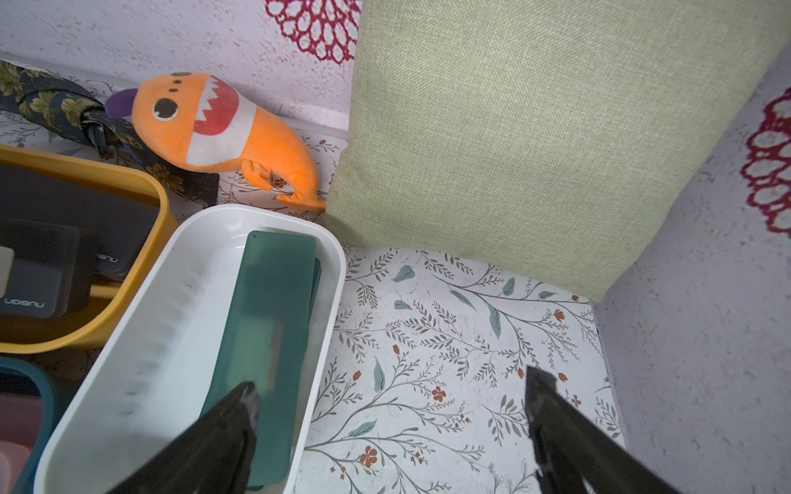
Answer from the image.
[request] need to line up on the pale green cushion at (539, 117), how much each way
(A) 4.9 inches left, 2.8 inches up (B) 4.9 inches left, 2.8 inches down (C) 4.9 inches right, 2.8 inches down (D) 4.9 inches right, 2.8 inches up
[reply] D
[request] From the tips of the fingers, how far forward along the approach axis is the pale green cushion at (539, 117)?
(A) 7.6 inches (B) 5.1 inches
[reply] A
[request] How far is the yellow tub at (80, 330) from where the fingertips are?
(A) 5.1 inches (B) 10.3 inches
[reply] B
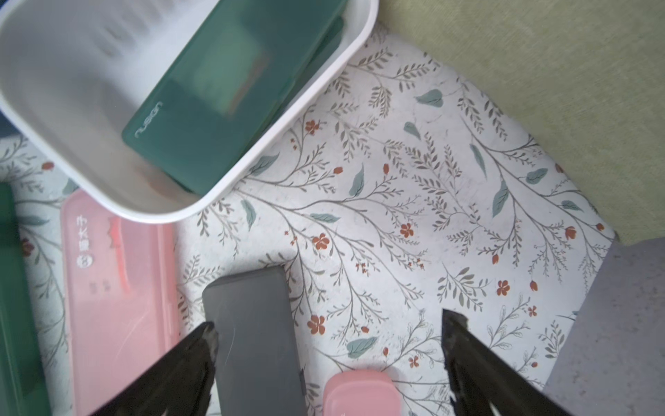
[request] need to line up on the white tub at (81, 67), how much each way
(A) 7.0 inches right, 3.7 inches up (B) 7.0 inches left, 3.7 inches up (C) 7.0 inches right, 3.7 inches down (D) 7.0 inches left, 3.7 inches down
[reply] B
[request] From the tips of the fingers, how far forward along the approach axis is the white tub at (81, 67)?
(A) 2.9 inches (B) 4.9 inches
[reply] B
[request] How far is the floral cloth at (414, 210) from where the fingertips are?
(A) 14.1 inches (B) 7.1 inches
[reply] B
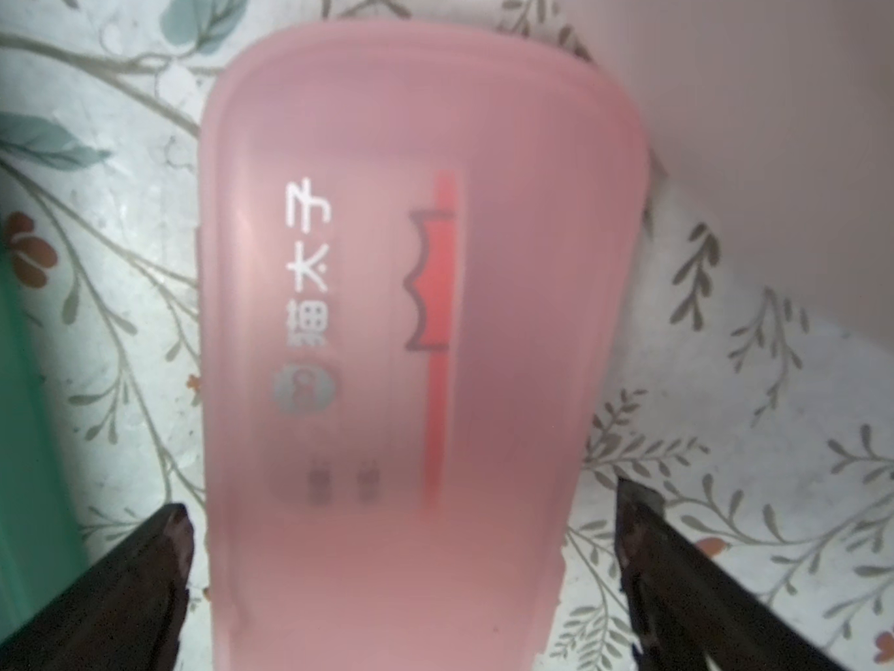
[request] From the tips of the fingers, how far forward along the approach axis is the pink pencil case at (407, 212)?
[reply] 0.3 inches
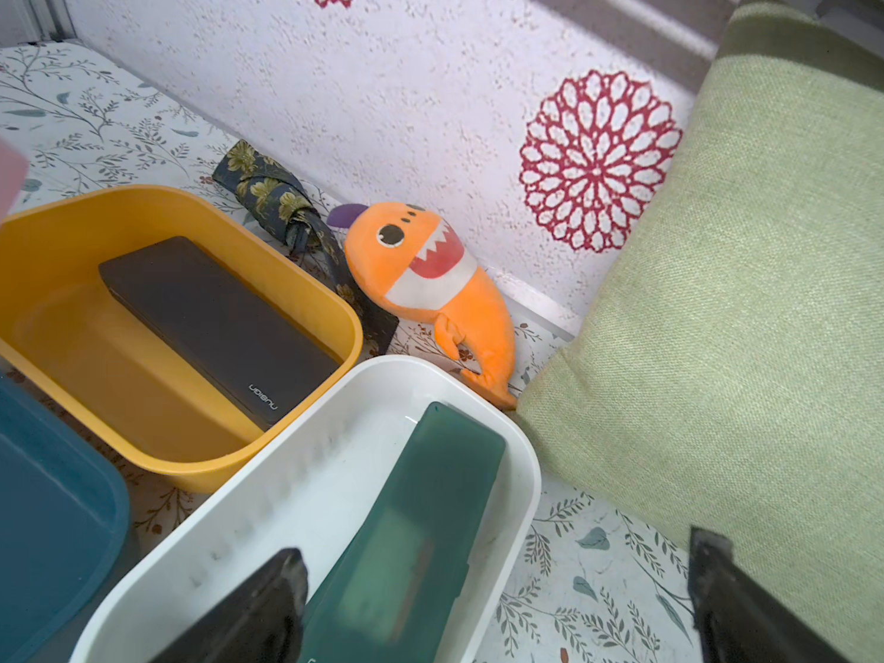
[request] From the tips of the fingers, how far forward along the approach axis is the orange plush at (414, 267)?
(A) 97.5 inches (B) 47.9 inches (C) 11.5 inches (D) 23.5 inches
[reply] C
